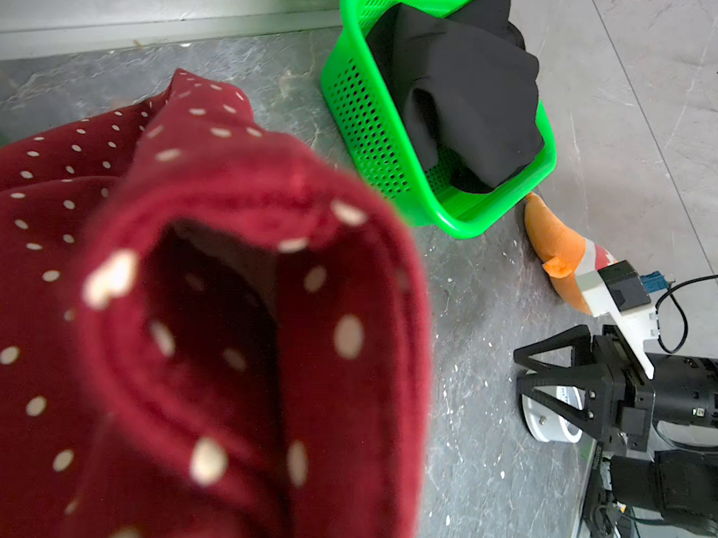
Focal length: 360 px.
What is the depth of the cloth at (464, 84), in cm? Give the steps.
True size ≈ 18.1 cm
Opposite edges: (440, 19), (501, 183)
Size in the image = sqrt((501 - 440)^2 + (183 - 19)^2) = 175 px
Depth = focal length * true size / size in the image = 360 * 18.1 / 175 = 37.2 cm
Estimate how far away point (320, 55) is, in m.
0.42
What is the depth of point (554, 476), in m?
0.49
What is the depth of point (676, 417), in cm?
31.4
